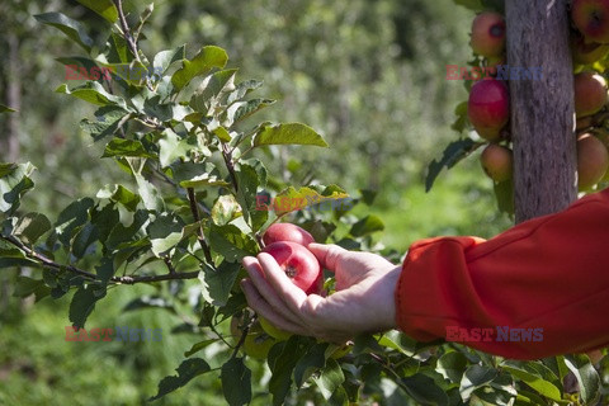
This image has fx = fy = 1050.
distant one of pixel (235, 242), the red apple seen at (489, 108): the red apple seen at (489, 108)
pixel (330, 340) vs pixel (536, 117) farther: pixel (536, 117)
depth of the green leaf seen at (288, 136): 112.4 cm
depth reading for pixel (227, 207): 116.3 cm
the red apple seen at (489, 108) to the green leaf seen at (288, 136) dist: 29.9 cm
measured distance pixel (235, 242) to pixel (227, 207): 5.9 cm
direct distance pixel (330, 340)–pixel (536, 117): 39.2 cm
